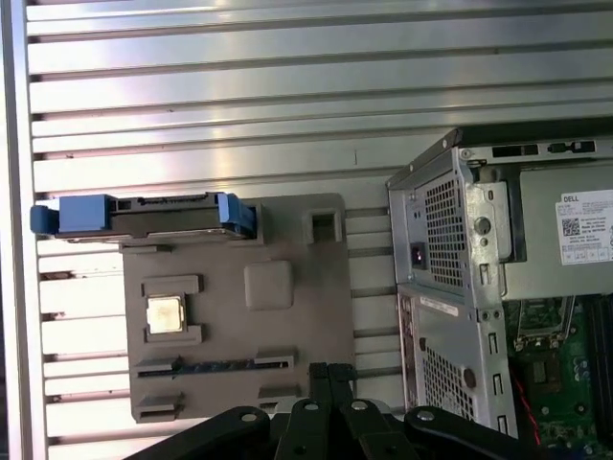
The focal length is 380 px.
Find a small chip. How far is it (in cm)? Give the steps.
Location: (165, 310)
Edges: (146, 316), (184, 313)
Size in pixels = sqrt((184 - 146)**2 + (316 - 313)**2) = 38 px
Real size ~ 3.5 cm
Distance from the camera = focal length * real size / size in pixels = 380 * 3.5 / 38 = 35.0 cm
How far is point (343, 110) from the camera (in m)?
0.383
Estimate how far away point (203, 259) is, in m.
0.364
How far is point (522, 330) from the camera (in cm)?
35.9
